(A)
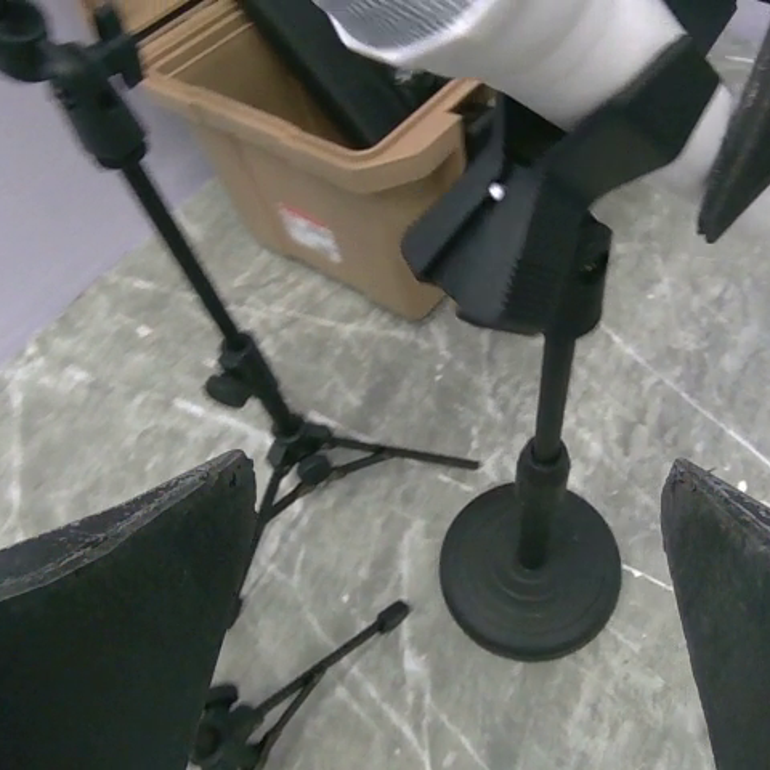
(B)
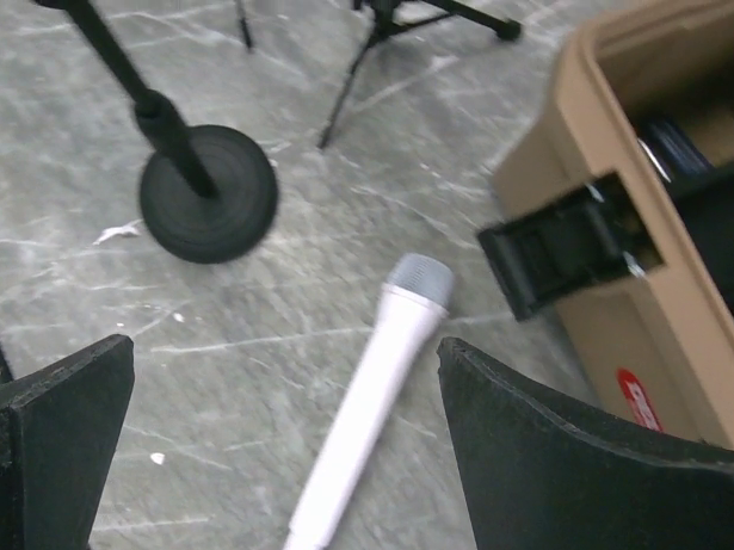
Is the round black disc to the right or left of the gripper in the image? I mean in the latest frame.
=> left
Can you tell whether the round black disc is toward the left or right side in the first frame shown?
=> right
